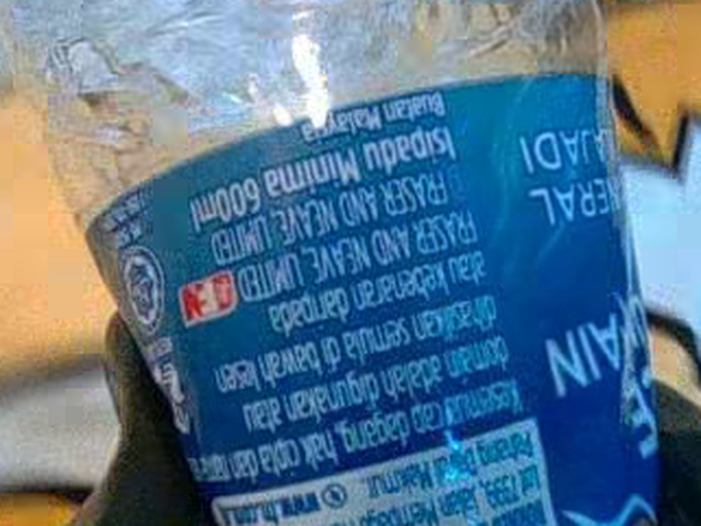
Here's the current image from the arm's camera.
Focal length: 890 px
[request] Where along the depth axis is the surface at column 110, row 204, counting from the camera? I need it in cm.
[reply] 7.5 centimeters
[request] Where along the depth axis is the surface at column 171, row 402, counting from the camera? I need it in cm.
[reply] 7.4 centimeters
[request] Where along the depth axis is the surface at column 175, row 383, counting from the camera? I need it in cm.
[reply] 7.2 centimeters
[request] Where along the depth axis is the surface at column 22, row 459, counting from the camera? I need it in cm.
[reply] 15.4 centimeters
[request] Where along the depth axis is the surface at column 140, row 431, counting from the camera? I need it in cm.
[reply] 7.4 centimeters
